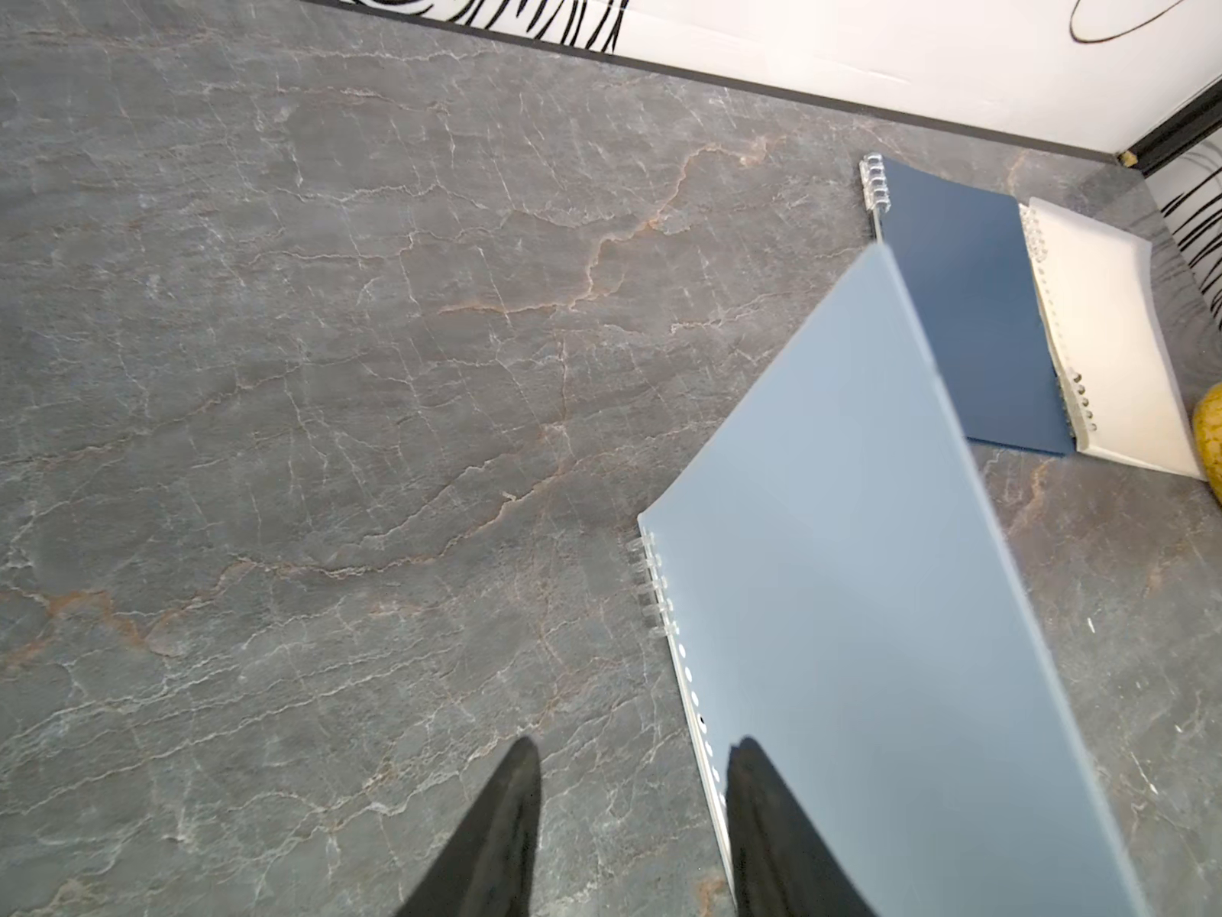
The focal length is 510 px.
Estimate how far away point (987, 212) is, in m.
0.417
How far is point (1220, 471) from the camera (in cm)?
40.7
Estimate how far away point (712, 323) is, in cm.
30.0
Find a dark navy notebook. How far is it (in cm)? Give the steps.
Location: (950, 227)
Opposite edges: (940, 178), (1003, 445)
Size in the image = √((1003 - 940)² + (445 - 178)²) = 274 px
True size ≈ 21.0 cm
Distance = focal length · true size / size in the image = 510 · 21.0 / 274 = 39.1 cm
